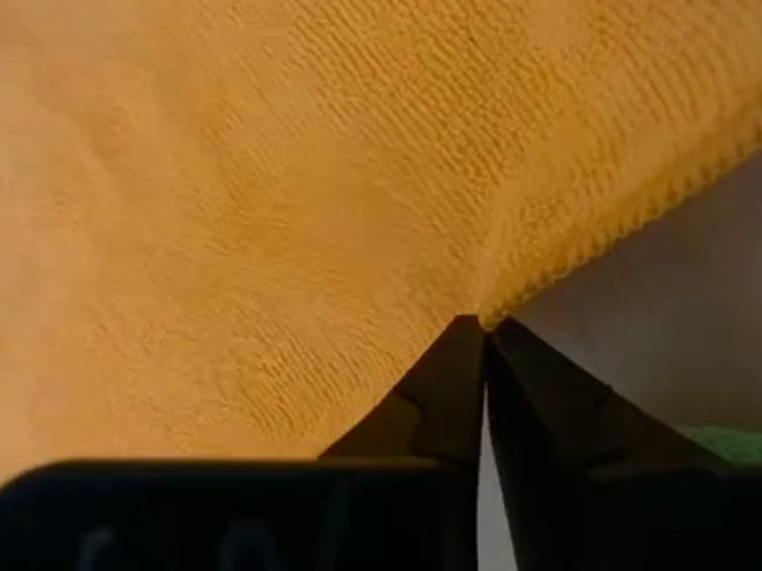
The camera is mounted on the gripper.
| fingertip offset to the yellow towel at (247, 136) | left by 53 mm, up by 33 mm and forward by 36 mm |
